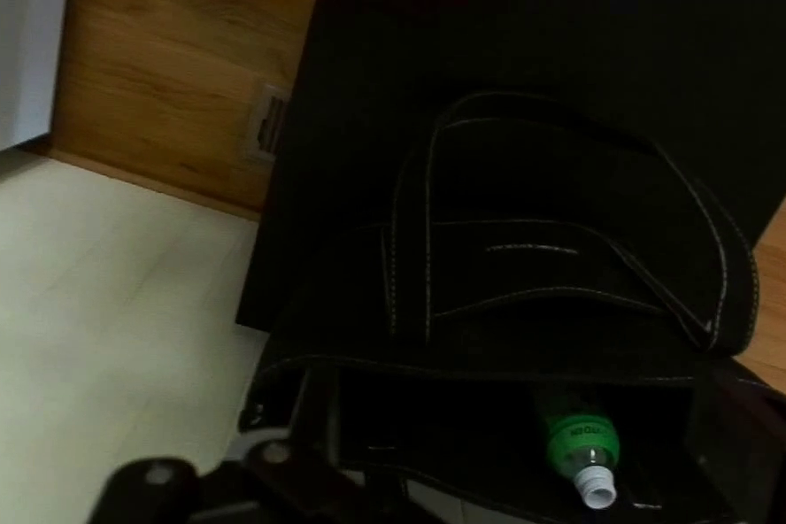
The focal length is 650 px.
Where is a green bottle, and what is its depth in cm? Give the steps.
Location: (584, 441)
Edge pixels: (546, 454), (619, 439)
Apparent size = √((619 − 546)² + (454 − 439)²) = 75 px
Physical size ≈ 6.4 cm
Depth = focal length × physical size / apparent size = 650 × 6.4 / 75 = 55.5 cm
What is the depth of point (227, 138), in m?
1.156
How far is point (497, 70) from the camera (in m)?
0.677
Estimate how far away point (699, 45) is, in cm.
64.9
